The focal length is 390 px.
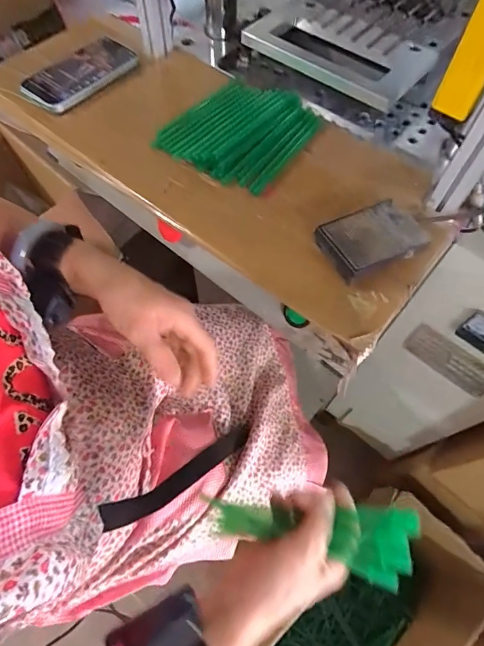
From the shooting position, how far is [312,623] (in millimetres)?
991

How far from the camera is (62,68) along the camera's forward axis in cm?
53.2

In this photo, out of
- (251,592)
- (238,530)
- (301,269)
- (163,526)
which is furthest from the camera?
(163,526)

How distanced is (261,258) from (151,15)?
40.1 centimetres

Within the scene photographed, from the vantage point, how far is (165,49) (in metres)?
0.57

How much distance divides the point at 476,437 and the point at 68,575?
0.74 meters

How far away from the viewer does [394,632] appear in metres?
0.97

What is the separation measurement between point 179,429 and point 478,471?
1.863 ft

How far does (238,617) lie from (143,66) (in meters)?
0.67

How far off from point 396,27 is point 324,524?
0.62 metres

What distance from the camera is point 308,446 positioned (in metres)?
0.61

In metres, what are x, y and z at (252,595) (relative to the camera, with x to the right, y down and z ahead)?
(0.008, 0.208, 0.298)

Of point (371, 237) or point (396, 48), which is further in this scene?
point (396, 48)

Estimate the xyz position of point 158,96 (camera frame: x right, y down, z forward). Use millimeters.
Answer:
(-114, -310, 535)

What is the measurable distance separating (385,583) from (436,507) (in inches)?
30.92

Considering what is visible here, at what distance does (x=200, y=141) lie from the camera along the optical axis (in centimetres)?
48.2

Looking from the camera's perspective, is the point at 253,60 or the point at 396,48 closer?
the point at 396,48

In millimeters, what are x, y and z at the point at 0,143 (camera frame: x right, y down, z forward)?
(-483, -359, 780)

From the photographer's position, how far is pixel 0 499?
219 mm

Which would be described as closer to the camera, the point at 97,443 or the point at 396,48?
the point at 97,443

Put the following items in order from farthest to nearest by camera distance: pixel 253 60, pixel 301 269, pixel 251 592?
pixel 253 60 → pixel 301 269 → pixel 251 592

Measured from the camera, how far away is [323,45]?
556 millimetres

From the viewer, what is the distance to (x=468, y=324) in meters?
0.57
